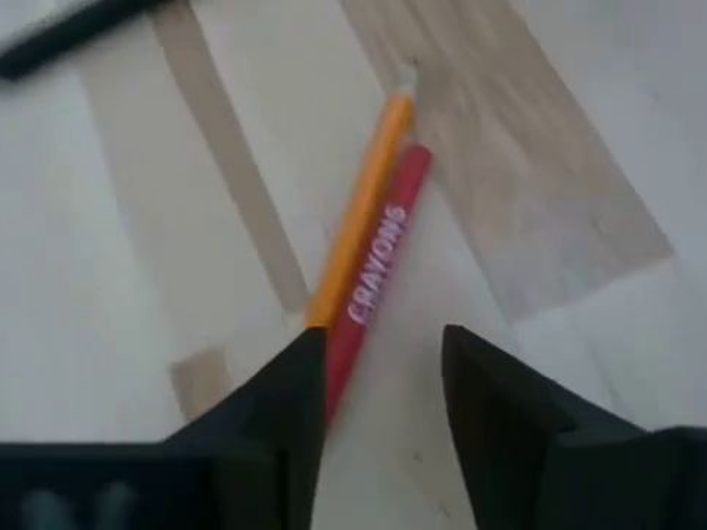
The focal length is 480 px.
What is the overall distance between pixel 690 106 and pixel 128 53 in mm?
163

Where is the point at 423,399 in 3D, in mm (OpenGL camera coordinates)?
(17, -33, -118)

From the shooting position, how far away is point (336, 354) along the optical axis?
116 millimetres

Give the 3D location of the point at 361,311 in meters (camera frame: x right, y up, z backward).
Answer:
(0.002, -0.011, -0.119)

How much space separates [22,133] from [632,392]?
0.621 feet

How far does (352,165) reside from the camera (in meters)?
0.13

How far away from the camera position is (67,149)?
0.15 m

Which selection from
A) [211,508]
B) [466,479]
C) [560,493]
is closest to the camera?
[211,508]

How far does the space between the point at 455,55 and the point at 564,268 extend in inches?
2.63

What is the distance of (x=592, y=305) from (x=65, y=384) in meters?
0.14

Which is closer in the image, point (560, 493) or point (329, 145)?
point (560, 493)

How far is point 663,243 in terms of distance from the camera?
119 millimetres

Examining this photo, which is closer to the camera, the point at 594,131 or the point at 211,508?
the point at 211,508

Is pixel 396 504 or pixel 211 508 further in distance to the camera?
pixel 396 504

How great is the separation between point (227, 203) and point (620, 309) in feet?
0.35

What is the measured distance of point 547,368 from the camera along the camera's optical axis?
0.12m

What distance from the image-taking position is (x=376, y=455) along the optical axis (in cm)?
11.6

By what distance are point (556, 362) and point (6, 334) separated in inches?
5.92

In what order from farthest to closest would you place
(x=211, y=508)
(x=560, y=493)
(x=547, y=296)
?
(x=547, y=296) > (x=560, y=493) > (x=211, y=508)

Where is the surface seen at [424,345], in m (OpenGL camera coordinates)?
(0.018, -0.020, -0.121)

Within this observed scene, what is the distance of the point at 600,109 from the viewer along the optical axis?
0.13 meters

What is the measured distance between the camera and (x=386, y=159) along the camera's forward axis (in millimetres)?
128

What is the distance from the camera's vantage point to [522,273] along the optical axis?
0.400ft
